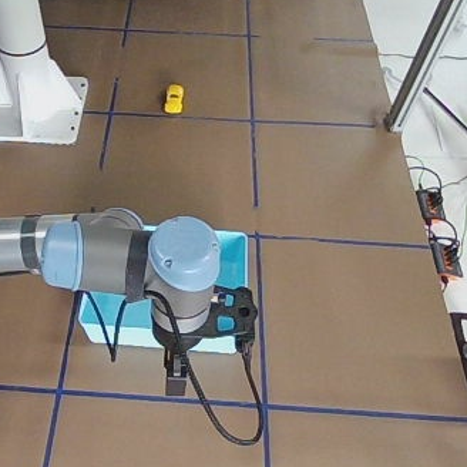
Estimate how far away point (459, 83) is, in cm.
172.3
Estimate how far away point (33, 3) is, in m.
1.20
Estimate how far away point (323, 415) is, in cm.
99.9
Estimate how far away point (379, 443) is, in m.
0.97
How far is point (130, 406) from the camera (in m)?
1.00
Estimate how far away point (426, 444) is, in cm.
96.8
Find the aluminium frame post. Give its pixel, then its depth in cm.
(444, 24), 117.4 cm
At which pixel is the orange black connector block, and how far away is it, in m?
(446, 252), 1.286 m
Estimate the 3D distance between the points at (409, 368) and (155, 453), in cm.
53.4
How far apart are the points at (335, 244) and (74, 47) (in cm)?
100.8
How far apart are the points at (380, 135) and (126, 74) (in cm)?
75.0
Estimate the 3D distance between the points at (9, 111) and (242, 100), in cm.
66.1
